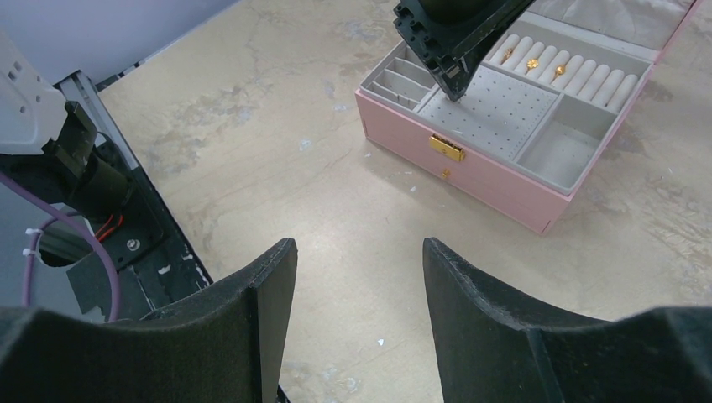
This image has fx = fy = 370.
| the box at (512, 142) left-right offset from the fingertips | right: 13.6 cm |
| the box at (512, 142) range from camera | 32.6 cm |
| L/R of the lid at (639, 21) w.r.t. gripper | right |
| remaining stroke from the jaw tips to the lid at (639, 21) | 26.1 cm |
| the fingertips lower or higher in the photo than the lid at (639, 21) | lower |
